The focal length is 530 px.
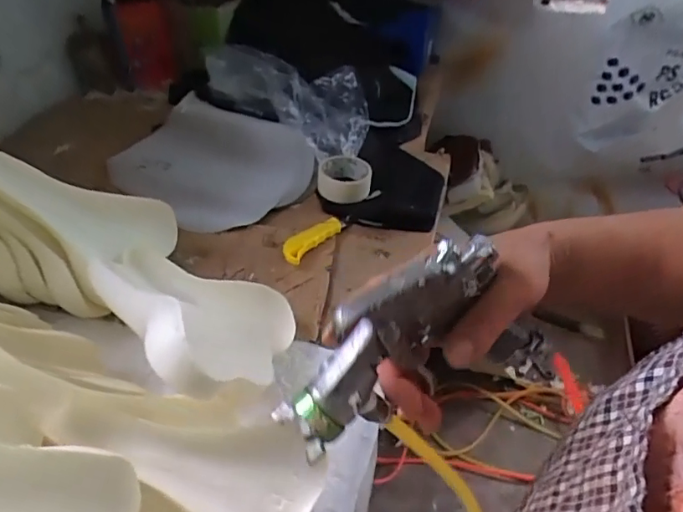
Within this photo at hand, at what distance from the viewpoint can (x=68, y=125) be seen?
1.020 meters

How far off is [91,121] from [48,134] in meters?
0.113

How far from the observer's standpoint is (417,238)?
2.794 ft

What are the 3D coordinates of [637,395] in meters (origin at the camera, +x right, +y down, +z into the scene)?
(0.142, 0.067, 0.252)

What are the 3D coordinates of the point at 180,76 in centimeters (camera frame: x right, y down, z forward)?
(-34.8, -38.8, 113.6)

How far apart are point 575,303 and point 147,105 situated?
96.5 cm

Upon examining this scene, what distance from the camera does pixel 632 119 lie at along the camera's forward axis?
4.284 feet

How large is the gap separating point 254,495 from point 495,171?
1294 millimetres

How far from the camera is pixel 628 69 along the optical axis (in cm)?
119.0

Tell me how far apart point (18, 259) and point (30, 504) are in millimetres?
381

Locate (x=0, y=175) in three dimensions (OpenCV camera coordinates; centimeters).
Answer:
(-40.8, -9.7, 62.9)

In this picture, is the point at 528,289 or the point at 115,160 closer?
the point at 528,289

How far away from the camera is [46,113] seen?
1025 mm

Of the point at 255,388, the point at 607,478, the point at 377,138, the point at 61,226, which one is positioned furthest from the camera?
the point at 377,138

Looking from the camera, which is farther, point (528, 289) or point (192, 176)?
point (192, 176)

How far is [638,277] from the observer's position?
1.170 feet

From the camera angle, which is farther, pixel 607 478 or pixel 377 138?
pixel 377 138

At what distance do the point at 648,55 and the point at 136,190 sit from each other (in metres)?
1.130

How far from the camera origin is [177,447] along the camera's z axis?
0.506m

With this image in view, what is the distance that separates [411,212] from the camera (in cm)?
87.0

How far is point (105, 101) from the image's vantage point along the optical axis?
1100 mm

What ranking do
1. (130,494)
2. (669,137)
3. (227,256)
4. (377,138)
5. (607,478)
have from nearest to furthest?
(607,478), (130,494), (227,256), (377,138), (669,137)

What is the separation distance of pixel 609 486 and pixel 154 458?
0.410 metres
